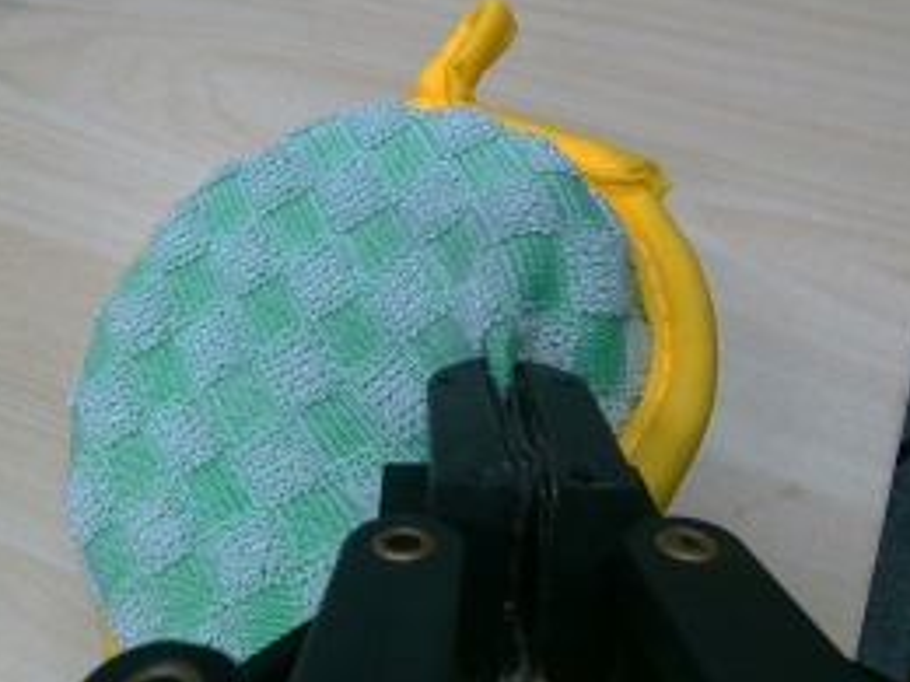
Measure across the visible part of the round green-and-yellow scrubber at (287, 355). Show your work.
Real span ≈ 12.3 cm
Opposite edges: (74, 434), (669, 217)
Apparent span = √((669 − 74)² + (434 − 217)²) = 633 px
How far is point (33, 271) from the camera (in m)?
0.220
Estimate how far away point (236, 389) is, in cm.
12.9
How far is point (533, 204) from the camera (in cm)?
11.9
